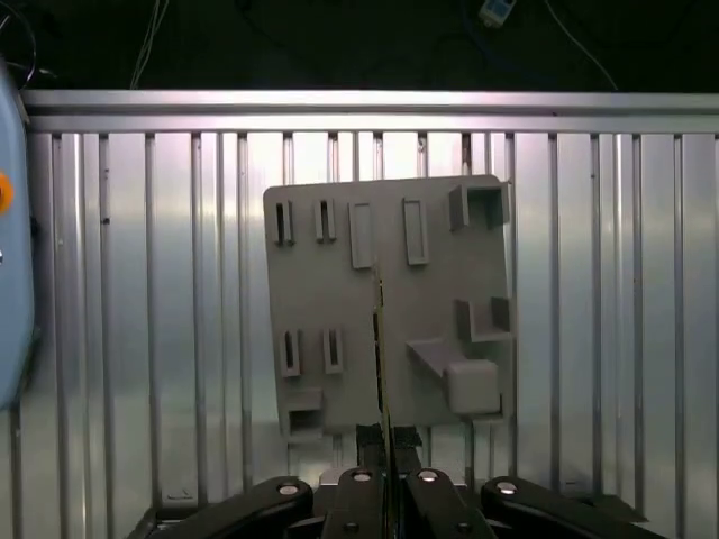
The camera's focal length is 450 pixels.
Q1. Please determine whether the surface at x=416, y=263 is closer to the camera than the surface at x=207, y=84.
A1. yes

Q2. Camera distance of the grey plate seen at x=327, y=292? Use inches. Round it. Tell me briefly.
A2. Roughly 15 in.

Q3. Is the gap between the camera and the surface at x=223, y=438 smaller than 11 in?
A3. no

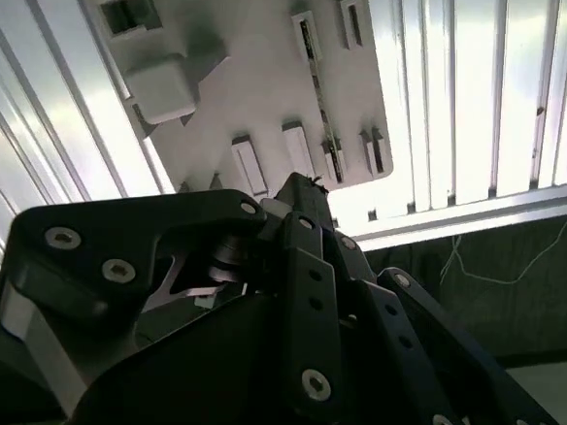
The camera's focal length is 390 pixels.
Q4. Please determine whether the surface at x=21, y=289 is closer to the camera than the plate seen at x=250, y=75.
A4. yes

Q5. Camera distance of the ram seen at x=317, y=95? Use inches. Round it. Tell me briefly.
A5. Roughly 13 in.

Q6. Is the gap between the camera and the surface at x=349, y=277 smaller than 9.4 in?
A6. yes

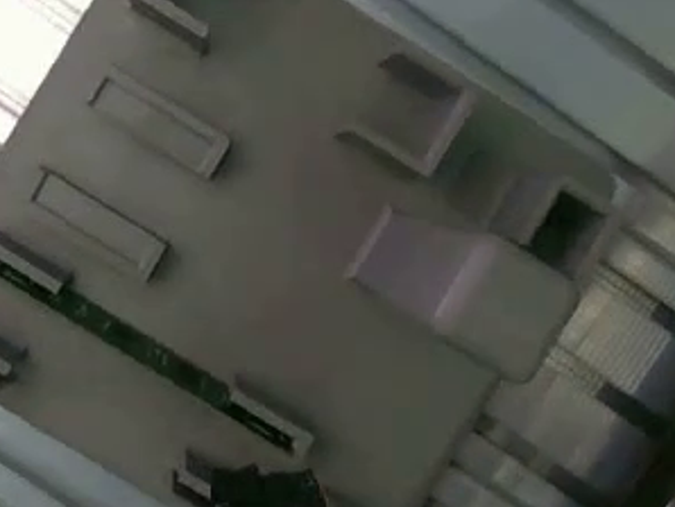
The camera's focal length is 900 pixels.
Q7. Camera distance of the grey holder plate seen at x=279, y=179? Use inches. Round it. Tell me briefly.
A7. Roughly 14 in.

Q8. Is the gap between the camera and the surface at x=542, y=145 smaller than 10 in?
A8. no

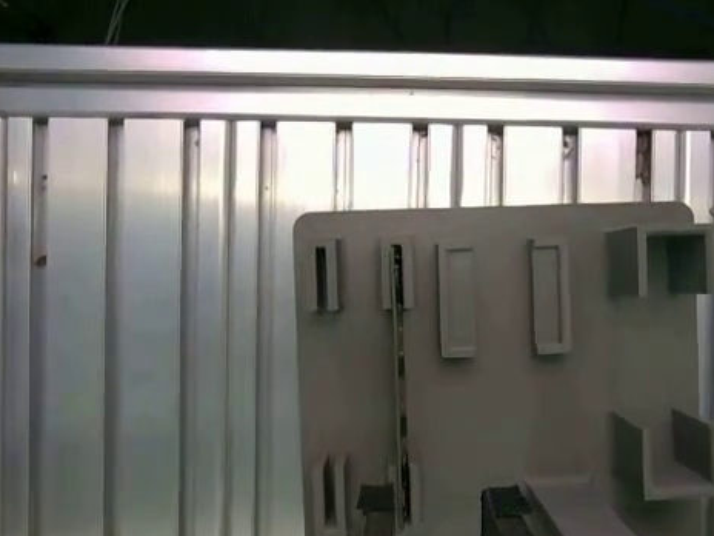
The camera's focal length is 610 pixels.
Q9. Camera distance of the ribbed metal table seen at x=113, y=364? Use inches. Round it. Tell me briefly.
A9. Roughly 13 in.

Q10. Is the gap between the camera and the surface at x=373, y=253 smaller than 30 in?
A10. yes

